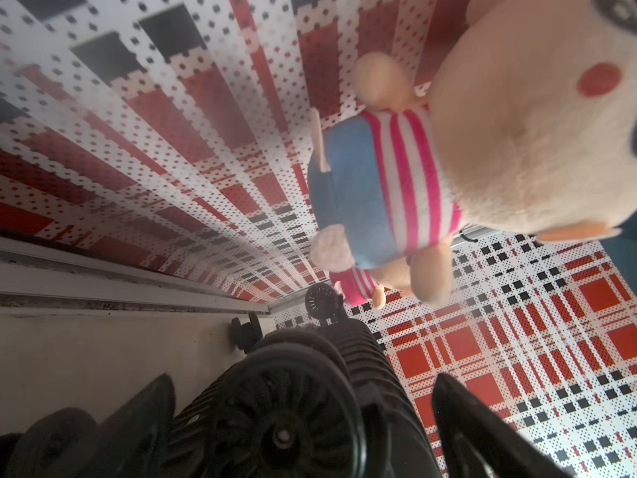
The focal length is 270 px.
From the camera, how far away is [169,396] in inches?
3.58

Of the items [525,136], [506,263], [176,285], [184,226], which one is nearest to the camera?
[525,136]

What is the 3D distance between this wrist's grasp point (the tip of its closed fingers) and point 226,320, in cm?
40.4

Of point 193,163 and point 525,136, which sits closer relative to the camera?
point 525,136

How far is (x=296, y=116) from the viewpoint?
0.619ft

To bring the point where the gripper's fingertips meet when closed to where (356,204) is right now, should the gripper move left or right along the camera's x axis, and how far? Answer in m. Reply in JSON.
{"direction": "right", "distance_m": 0.026}

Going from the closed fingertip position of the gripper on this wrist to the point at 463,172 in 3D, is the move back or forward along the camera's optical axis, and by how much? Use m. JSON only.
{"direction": "forward", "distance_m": 0.036}

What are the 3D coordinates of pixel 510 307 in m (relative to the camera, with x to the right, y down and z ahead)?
(0.511, 0.170, 0.755)

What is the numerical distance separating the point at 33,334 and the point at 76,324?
32 millimetres

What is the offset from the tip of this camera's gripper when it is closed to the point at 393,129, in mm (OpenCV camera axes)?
(45, -102, 45)

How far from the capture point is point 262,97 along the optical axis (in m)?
0.17

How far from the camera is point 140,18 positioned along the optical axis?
108mm

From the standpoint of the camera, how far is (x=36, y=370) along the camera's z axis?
6.26 inches

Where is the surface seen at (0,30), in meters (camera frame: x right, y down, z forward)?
(-0.124, -0.076, 0.096)

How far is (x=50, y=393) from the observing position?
162mm

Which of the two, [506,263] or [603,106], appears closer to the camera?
[603,106]

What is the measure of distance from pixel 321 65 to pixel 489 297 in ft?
2.64

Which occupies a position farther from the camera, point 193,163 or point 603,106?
point 193,163

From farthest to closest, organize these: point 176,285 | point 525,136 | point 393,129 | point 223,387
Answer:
point 176,285
point 393,129
point 525,136
point 223,387

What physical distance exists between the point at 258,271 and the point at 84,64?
1.412 feet

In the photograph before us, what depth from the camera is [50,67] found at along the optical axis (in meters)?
0.11

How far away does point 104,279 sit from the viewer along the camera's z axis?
0.25 m

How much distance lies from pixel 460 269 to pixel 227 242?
0.69m

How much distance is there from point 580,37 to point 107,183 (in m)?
0.27

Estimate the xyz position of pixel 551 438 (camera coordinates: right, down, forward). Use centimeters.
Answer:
(54.5, 44.0, 67.1)

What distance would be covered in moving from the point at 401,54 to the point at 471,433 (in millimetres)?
183

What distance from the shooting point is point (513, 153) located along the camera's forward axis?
118 mm
